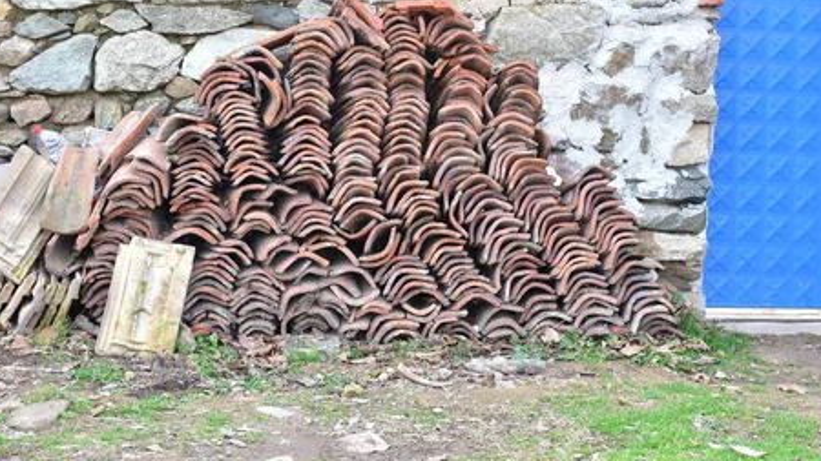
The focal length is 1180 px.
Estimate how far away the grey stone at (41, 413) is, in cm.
404.7
